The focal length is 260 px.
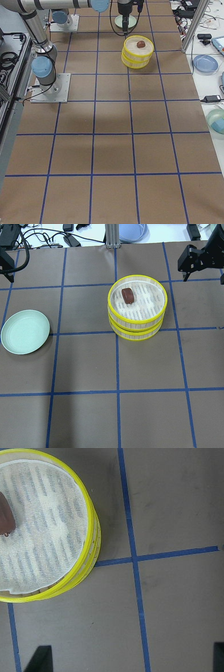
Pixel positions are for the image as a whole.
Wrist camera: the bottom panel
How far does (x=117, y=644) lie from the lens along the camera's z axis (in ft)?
1.639

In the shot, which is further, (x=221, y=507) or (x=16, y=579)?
(x=221, y=507)

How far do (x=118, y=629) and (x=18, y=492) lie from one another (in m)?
0.298

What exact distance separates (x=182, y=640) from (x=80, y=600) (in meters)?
0.202

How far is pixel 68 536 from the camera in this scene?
1.321ft

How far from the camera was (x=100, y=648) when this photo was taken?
1.645 ft

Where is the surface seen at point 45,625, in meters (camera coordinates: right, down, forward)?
(-0.125, 0.124, 0.504)

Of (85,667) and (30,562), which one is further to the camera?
(85,667)

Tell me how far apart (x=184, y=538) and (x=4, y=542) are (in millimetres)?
309

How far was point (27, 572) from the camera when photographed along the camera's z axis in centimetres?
40.6

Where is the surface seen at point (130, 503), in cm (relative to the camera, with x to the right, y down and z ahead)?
(3.5, -10.5, 48.3)

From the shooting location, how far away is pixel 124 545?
1.602ft

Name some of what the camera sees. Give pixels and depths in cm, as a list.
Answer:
- steamer (36, 545): 40.6 cm

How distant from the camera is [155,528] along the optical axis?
1.587ft

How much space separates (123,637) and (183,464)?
33.8cm

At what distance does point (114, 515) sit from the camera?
0.486 meters

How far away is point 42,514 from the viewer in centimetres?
40.6
